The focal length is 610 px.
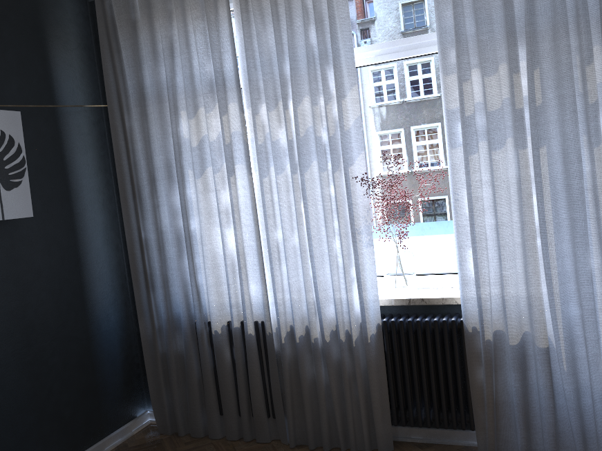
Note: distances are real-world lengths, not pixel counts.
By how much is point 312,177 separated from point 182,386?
1.64 metres

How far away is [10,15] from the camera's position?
3425mm

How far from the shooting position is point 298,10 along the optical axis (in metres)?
3.26

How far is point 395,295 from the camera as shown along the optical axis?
340 centimetres

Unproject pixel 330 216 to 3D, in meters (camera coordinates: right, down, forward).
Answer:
(0.16, -0.05, 3.28)

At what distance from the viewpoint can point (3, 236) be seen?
329 centimetres

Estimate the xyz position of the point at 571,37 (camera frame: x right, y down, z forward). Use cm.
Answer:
(122, -85, 274)

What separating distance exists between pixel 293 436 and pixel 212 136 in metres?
1.80

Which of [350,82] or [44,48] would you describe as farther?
[44,48]

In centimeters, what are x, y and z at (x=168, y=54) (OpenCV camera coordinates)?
(-77, -100, 359)

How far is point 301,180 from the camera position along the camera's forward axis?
10.9 feet

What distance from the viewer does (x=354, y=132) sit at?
10.5 feet

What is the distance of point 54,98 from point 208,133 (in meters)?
0.97

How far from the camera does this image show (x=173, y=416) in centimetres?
398

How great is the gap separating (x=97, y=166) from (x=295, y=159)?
4.70 feet

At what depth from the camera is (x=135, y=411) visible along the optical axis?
163 inches

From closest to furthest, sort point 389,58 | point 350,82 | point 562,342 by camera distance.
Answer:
point 562,342
point 350,82
point 389,58

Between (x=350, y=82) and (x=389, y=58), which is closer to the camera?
(x=350, y=82)

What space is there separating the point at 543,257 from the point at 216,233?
1.83 metres

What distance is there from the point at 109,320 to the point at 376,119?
6.94 feet

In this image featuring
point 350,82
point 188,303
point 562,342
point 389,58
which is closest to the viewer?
point 562,342

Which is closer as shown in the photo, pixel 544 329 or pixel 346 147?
pixel 544 329

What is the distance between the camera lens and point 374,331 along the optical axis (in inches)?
130
